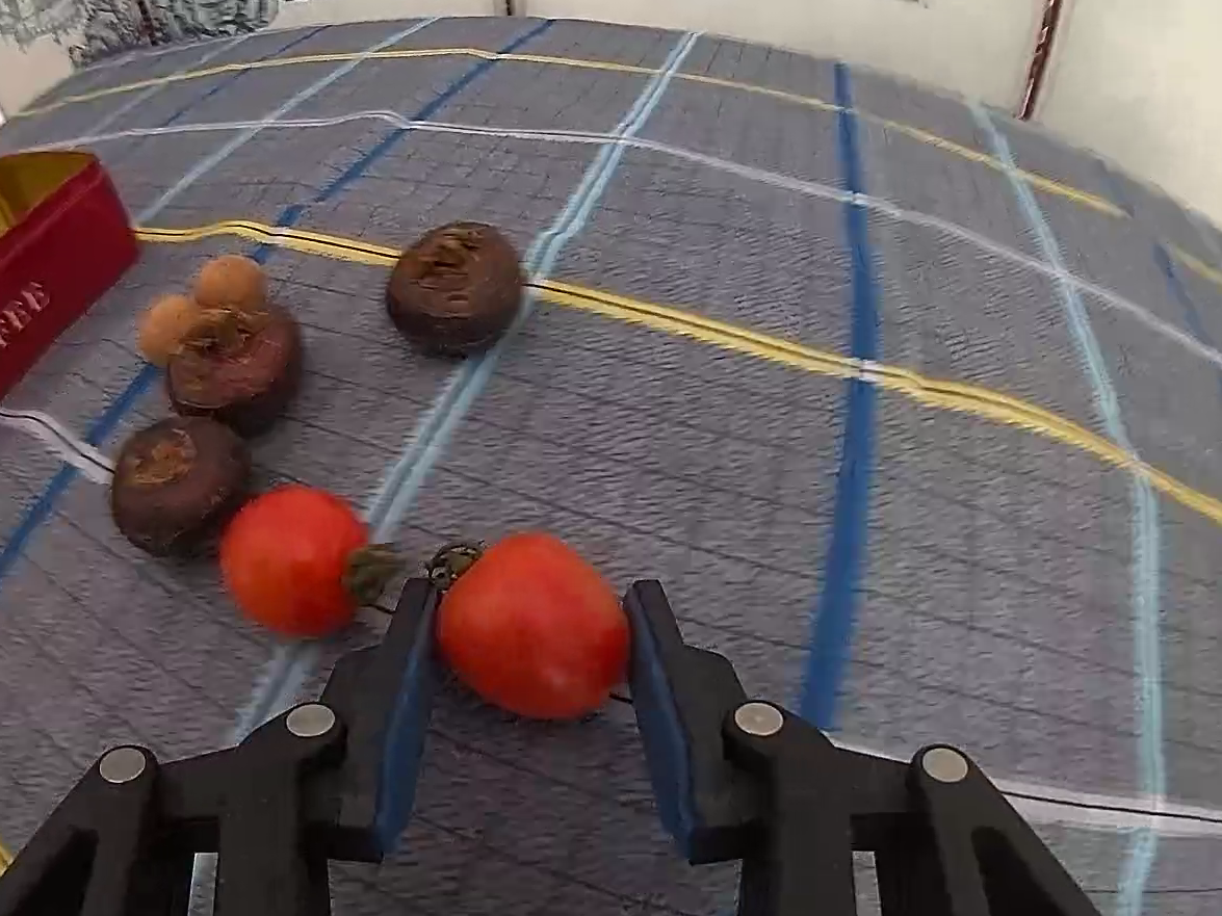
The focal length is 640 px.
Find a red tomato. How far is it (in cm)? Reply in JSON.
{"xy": [536, 624], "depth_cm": 9.9}
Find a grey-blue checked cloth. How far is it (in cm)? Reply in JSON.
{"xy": [900, 312], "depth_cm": 18.3}
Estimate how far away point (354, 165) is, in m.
0.261
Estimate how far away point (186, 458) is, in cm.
13.3
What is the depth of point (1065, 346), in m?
0.172
